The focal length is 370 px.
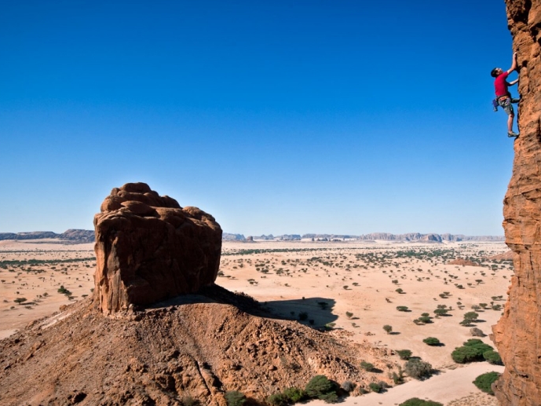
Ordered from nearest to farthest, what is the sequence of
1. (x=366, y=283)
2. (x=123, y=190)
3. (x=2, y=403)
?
(x=2, y=403) < (x=123, y=190) < (x=366, y=283)

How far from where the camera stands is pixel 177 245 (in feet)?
99.6

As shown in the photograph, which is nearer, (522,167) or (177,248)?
(522,167)

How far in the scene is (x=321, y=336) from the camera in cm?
2900

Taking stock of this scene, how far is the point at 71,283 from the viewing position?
72.5 m

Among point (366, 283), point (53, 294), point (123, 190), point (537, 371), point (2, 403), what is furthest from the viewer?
point (366, 283)

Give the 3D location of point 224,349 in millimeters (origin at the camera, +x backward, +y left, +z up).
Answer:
(-24749, 3083, -9722)

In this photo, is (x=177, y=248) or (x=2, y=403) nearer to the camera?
(x=2, y=403)

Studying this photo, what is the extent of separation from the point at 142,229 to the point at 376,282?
56613mm

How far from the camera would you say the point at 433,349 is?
3239 cm

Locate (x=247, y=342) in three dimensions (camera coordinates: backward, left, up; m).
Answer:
(-25.23, 1.55, -9.44)

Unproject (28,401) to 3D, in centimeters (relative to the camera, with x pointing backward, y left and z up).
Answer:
(-2062, 1326, -1087)

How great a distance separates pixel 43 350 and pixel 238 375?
13.9 m

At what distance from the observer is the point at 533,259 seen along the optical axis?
366 inches

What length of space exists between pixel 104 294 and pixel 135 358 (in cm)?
665

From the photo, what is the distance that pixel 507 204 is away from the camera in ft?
35.0

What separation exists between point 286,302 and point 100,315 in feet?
91.7

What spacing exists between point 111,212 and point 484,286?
66401mm

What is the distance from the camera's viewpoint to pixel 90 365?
73.3ft

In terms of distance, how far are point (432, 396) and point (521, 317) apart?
15462 millimetres

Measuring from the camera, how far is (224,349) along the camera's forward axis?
2479cm

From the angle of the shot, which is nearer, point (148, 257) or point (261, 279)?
point (148, 257)

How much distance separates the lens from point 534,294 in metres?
9.40
